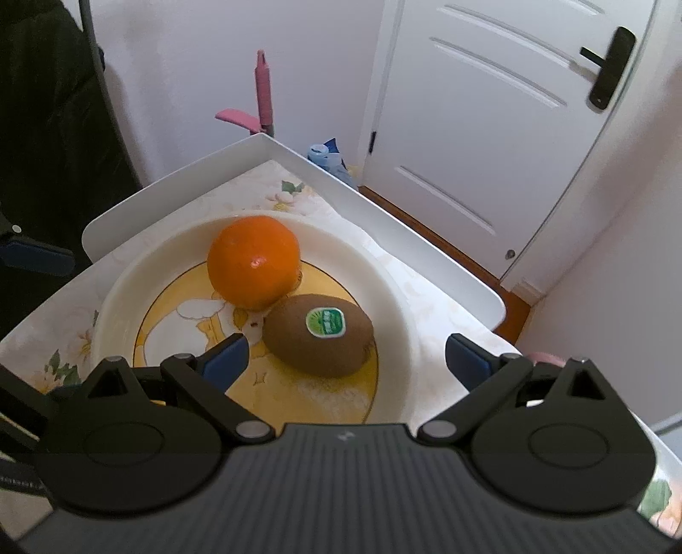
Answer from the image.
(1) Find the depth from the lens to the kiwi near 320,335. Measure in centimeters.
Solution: Around 16.6 cm.
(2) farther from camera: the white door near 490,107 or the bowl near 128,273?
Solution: Looks like the white door.
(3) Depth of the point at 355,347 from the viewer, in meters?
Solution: Estimated at 0.169 m.
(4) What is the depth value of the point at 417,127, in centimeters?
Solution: Roughly 109.1 cm.
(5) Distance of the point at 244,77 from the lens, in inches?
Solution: Somewhere near 27.1 in.
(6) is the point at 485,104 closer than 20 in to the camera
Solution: no
